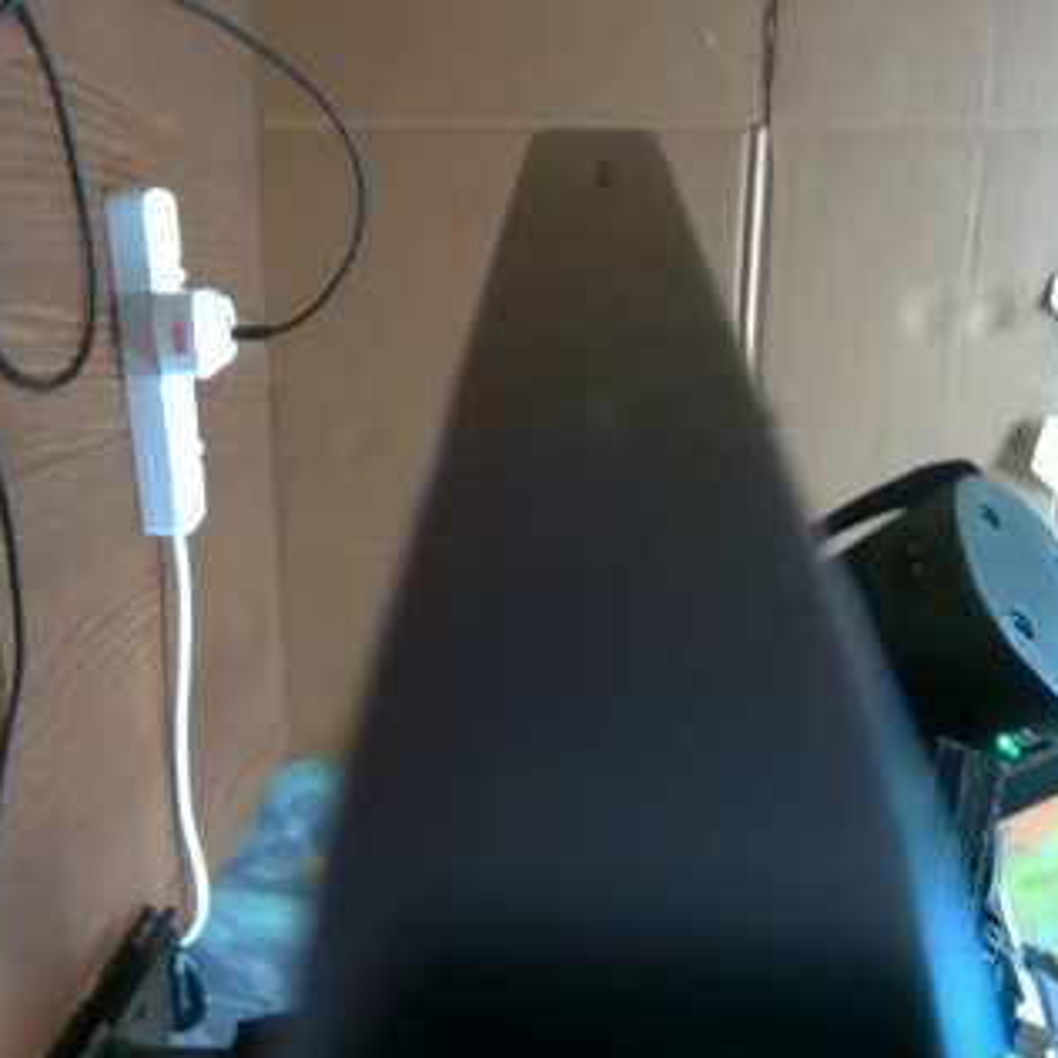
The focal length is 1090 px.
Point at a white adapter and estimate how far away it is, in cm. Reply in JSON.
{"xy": [175, 319], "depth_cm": 62.8}
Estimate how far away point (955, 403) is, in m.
1.008
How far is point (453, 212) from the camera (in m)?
0.977
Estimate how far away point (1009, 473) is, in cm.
102.4
